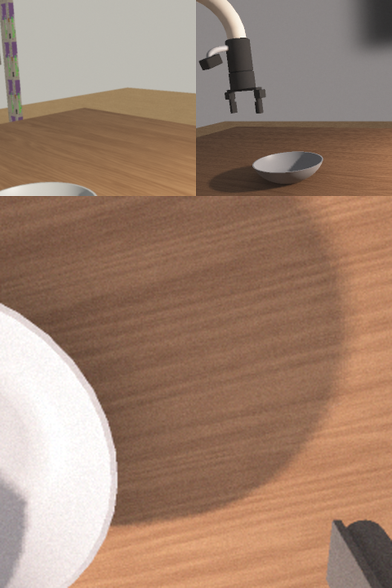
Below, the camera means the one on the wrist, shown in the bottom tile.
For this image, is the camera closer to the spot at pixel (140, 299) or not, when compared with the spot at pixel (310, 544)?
Yes.
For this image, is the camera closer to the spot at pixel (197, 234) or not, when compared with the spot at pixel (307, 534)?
Yes.
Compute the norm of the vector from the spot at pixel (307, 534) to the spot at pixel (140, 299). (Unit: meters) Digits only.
0.151
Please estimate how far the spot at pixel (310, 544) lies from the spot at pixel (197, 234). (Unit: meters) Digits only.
0.171
